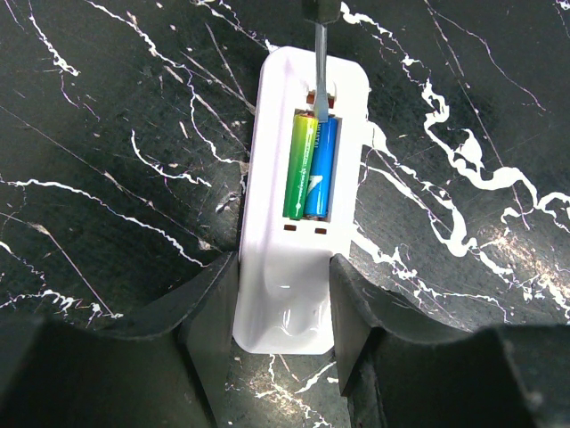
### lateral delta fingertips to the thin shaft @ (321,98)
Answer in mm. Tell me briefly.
About 16 millimetres to the right.

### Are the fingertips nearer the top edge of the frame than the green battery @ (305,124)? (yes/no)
No.

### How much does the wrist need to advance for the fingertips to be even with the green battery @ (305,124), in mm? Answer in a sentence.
That'd be 41 millimetres.

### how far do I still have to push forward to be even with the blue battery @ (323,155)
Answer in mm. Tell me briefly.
Close to 35 millimetres.

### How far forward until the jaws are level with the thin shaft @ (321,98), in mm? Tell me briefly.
Estimated 46 millimetres.

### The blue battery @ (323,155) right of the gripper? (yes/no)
Yes

